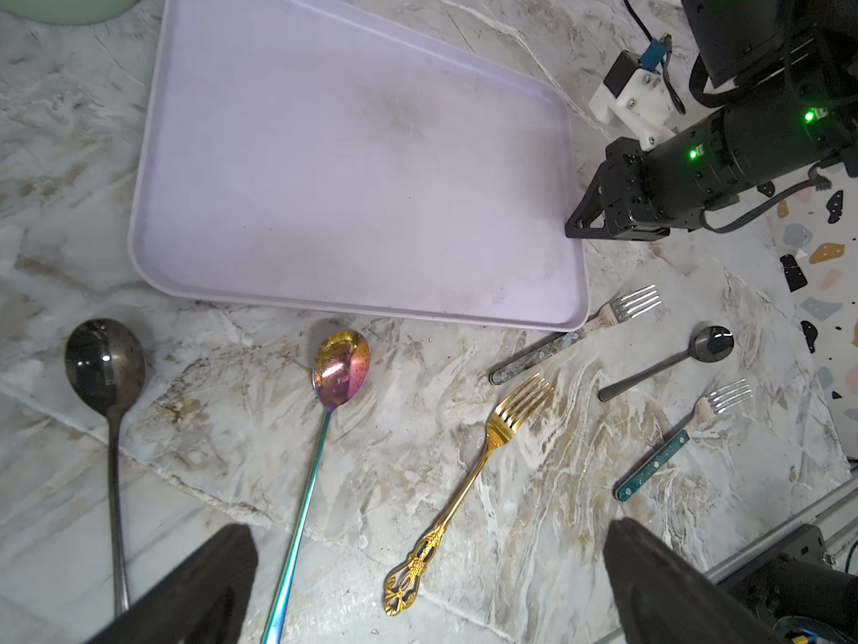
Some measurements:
### Suppose a depth sensor read the teal-handled fork at column 687, row 434 as exactly as far away as the iridescent spoon at column 342, row 362, and the reading for the iridescent spoon at column 342, row 362 was accurate. Was the reading for the teal-handled fork at column 687, row 434 too high or too low?
too low

### To keep the teal-handled fork at column 687, row 434 from colliding with the dark spoon at column 103, row 357, which sideways direction in the image should it not be moved, right or left?
left

### Which side of the teal-handled fork at column 687, row 434 would you tap to send it away from the middle of the picture, left or right?
left

### From the camera's view, if the gripper moved a little leftward, would the space between it and the dark spoon at column 103, row 357 get larger or smaller?
smaller

### Dragging both straight at the camera, does the teal-handled fork at column 687, row 434 reach it before the iridescent spoon at column 342, row 362?
no

### If the iridescent spoon at column 342, row 362 is pushed straight away from the grey-handled fork at column 576, row 335, which way does the iridescent spoon at column 342, row 362 slide in the image, left or right?
left

